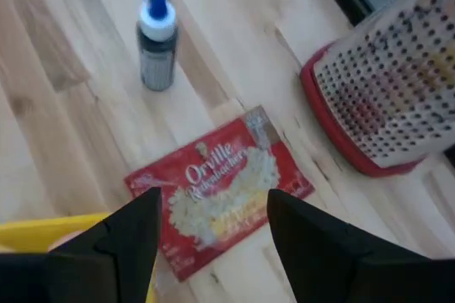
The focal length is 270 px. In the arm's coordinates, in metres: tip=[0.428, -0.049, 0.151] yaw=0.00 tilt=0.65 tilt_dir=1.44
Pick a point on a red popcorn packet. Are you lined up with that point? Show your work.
Red popcorn packet: at (216, 200)
Spot straight below the gripper: (185, 217)
Gap right in the image ~ 0.030 m
Gap up in the image ~ 0.016 m
Image right, in the arm's axes = (cos(yaw), sin(yaw)) = (cos(0.00), sin(0.00)) = (1.000, 0.000)
Image up, in the arm's axes = (-sin(yaw), cos(yaw)) = (0.000, 1.000)
Move = gap right * image right + gap up * image up = 0.030 * (1.000, 0.000) + 0.016 * (0.000, 1.000) = (0.030, 0.016) m
Goal = tip + move = (0.428, -0.049) + (0.030, 0.016) = (0.458, -0.033) m
Length of the move = sqrt(0.030**2 + 0.016**2) = 0.034 m
Lined up (within 0.02 m)? 0.034 >= 0.02, so no
